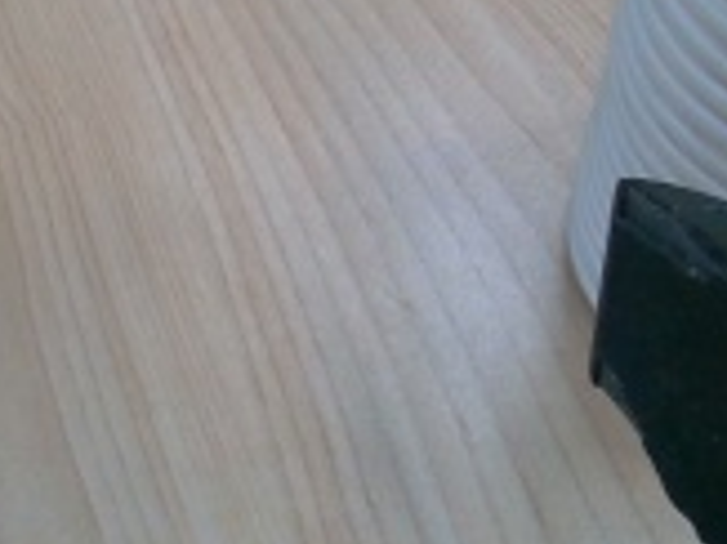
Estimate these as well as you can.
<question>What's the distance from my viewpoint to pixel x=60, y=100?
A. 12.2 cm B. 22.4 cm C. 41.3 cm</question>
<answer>B</answer>
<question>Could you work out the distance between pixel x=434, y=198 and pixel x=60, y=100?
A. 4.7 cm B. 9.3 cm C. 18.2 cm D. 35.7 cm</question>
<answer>B</answer>
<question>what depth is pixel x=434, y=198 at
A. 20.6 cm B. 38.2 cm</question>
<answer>A</answer>
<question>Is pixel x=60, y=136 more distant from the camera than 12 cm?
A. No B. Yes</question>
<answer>B</answer>
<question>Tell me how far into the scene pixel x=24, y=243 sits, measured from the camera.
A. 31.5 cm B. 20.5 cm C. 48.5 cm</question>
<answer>B</answer>
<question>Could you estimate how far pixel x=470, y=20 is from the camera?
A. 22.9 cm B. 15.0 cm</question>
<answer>A</answer>
